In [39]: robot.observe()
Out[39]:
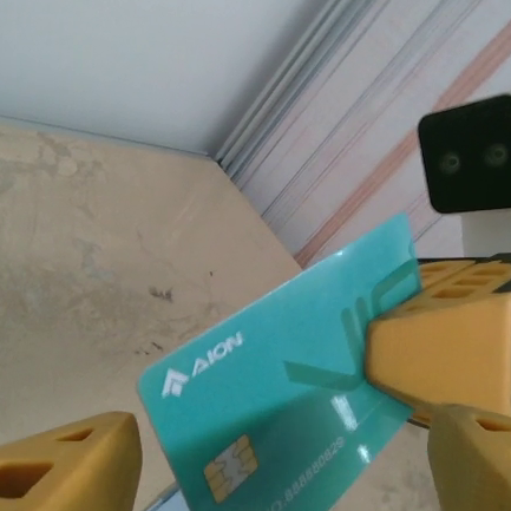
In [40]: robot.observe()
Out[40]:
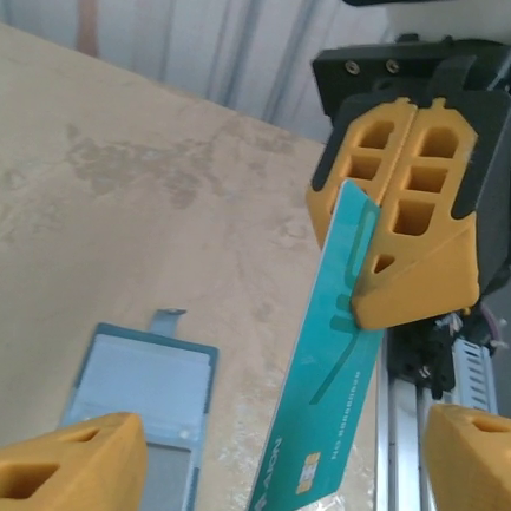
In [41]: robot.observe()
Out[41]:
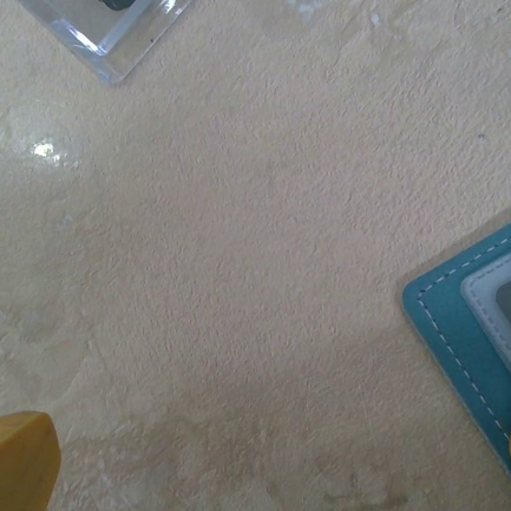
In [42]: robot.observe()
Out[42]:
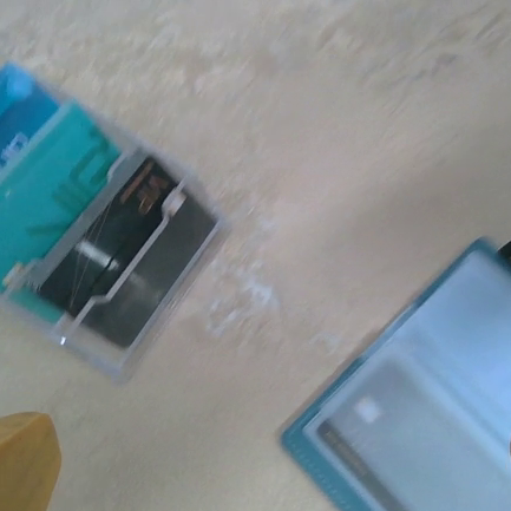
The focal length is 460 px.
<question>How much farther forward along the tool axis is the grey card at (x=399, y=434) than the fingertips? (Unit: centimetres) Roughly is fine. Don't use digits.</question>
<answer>nine centimetres</answer>
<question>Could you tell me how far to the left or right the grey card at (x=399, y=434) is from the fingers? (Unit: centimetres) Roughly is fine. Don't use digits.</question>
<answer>right by six centimetres</answer>
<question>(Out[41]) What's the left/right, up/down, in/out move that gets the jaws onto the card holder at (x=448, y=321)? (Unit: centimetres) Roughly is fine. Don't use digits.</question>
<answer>right by four centimetres, then up by two centimetres, then forward by one centimetre</answer>
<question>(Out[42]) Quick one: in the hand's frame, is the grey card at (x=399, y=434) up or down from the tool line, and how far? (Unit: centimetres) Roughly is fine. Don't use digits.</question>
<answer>down by ten centimetres</answer>
